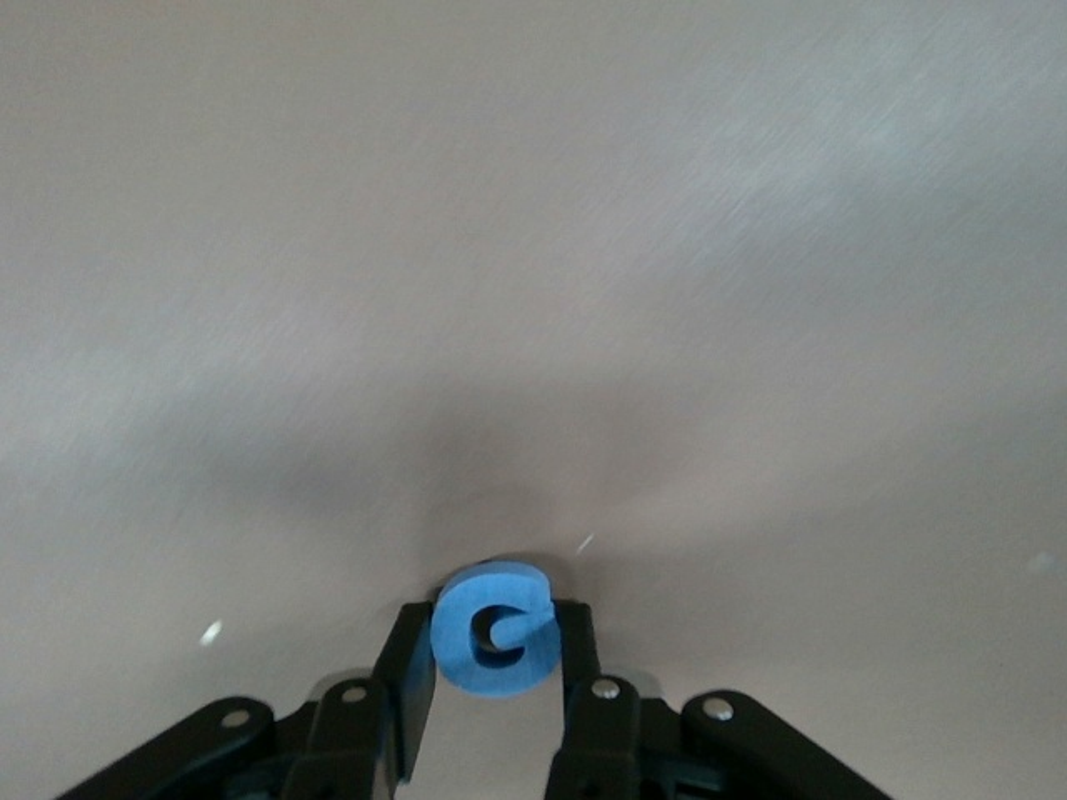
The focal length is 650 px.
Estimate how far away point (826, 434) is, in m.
0.152
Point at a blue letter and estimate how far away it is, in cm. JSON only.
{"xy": [494, 629], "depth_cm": 15.3}
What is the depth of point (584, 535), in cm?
15.9
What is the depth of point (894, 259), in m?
0.147
